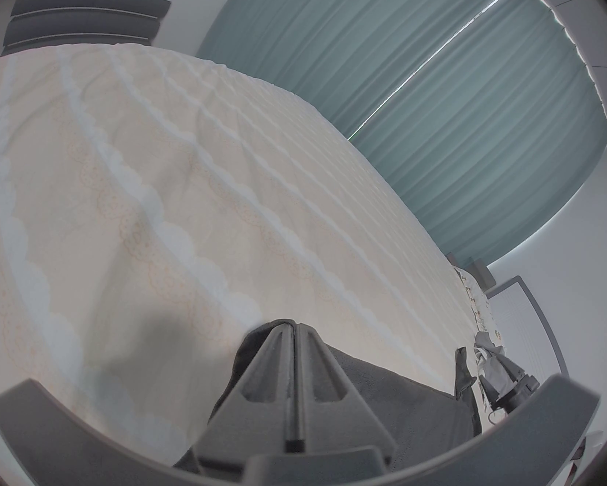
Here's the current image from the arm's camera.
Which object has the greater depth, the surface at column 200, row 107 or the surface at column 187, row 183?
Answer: The surface at column 200, row 107.
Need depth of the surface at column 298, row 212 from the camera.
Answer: 20.3 cm.
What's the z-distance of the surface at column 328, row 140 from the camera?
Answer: 57.3 cm.
